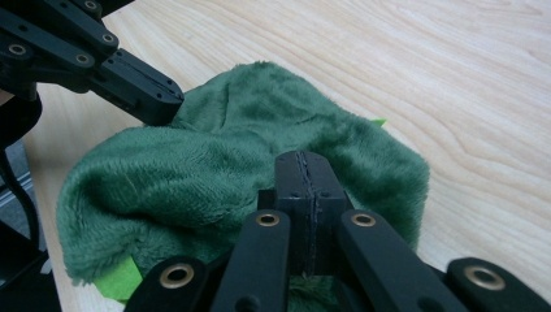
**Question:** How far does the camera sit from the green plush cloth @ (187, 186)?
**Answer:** approx. 11.8 cm

